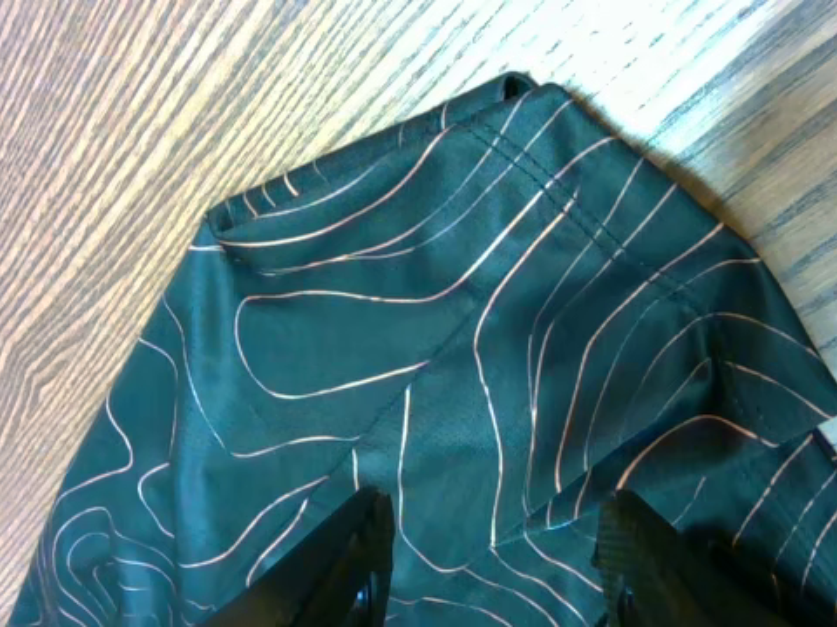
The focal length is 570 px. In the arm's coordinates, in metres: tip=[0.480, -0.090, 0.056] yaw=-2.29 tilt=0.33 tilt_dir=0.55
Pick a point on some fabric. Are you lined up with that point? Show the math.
Fabric: pixel (469, 328)
Going straight down, the gripper lands at: (564, 378)
Error right in the image: about -0.027 m
Error up in the image: about 0.010 m
Image right, in the arm's axes = (cos(yaw), sin(yaw)) = (cos(-2.29), sin(-2.29)) = (-0.659, -0.752)
Image up, in the arm's axes = (-sin(yaw), cos(yaw)) = (0.752, -0.659)
Move = error right * image right + error up * image up = -0.027 * (-0.659, -0.752) + 0.010 * (0.752, -0.659) = (0.025, 0.014) m
Target = tip + move = (0.480, -0.090) + (0.025, 0.014) = (0.505, -0.076) m
Length of the move = sqrt(0.025^2 + 0.014^2) = 0.029 m
Lined up (within 0.02 m)? 0.029 >= 0.02, so no
